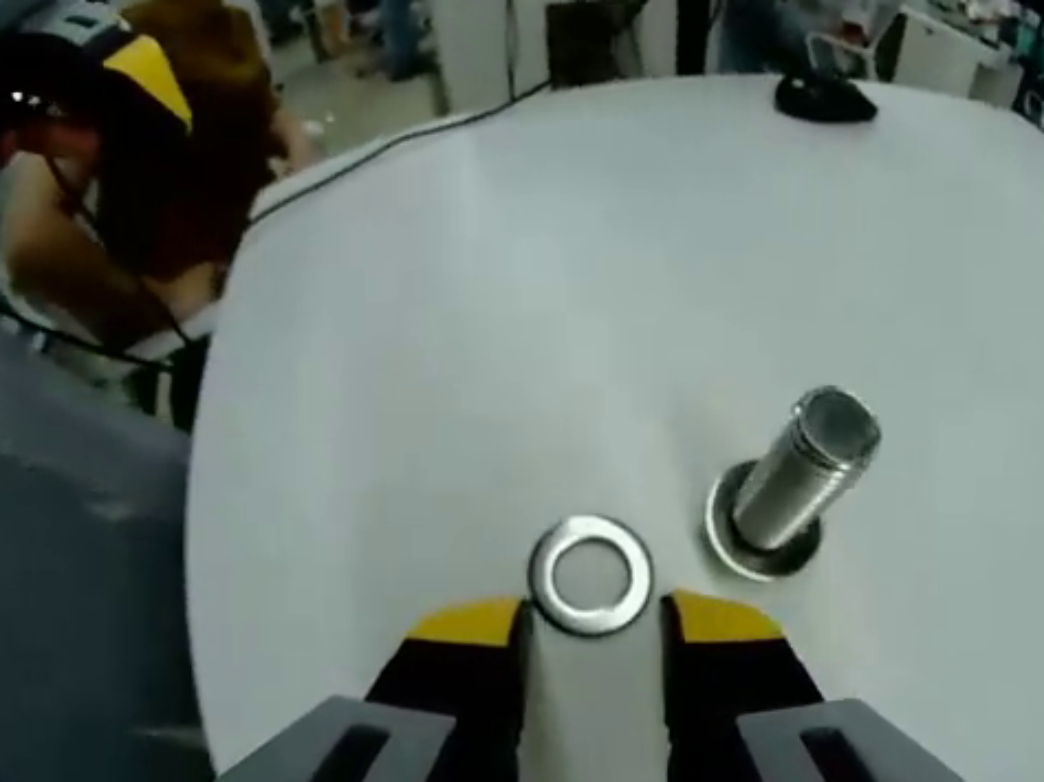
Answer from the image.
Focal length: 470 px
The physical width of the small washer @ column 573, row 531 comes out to 36 mm.
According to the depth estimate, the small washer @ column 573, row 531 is 136 mm from the camera.
